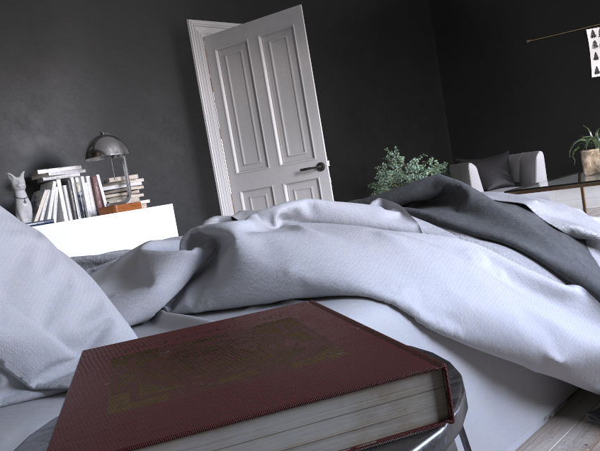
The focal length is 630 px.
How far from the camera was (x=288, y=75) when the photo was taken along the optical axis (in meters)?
5.56

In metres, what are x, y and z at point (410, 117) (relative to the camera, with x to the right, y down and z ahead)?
(1.45, -1.41, 8.20)

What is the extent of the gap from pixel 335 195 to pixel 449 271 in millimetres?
5511

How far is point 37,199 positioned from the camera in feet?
14.6

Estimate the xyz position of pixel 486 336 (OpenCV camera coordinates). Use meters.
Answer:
(0.46, 0.27, 1.54)

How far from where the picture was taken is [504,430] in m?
1.74

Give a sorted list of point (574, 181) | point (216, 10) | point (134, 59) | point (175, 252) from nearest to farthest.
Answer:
point (175, 252), point (574, 181), point (134, 59), point (216, 10)

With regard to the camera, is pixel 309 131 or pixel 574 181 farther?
pixel 309 131

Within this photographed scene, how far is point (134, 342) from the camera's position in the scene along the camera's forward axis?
2.32 feet

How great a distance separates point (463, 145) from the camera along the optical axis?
8.69 meters

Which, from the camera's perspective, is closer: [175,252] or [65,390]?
[65,390]

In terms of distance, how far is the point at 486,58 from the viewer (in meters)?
8.25

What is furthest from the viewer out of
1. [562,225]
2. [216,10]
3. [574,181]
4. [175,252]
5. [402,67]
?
[402,67]

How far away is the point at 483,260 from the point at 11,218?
1139mm

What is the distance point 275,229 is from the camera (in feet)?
5.65

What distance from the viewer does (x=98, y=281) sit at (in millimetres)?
1677

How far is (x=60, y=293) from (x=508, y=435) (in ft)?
4.23

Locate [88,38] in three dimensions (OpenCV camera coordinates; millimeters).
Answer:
(-1710, -1512, 5132)

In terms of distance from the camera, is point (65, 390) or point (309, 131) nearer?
point (65, 390)

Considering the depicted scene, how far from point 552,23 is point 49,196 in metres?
6.17

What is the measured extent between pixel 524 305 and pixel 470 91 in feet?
24.2

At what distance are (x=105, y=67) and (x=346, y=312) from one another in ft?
14.6

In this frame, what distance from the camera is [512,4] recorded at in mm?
7896
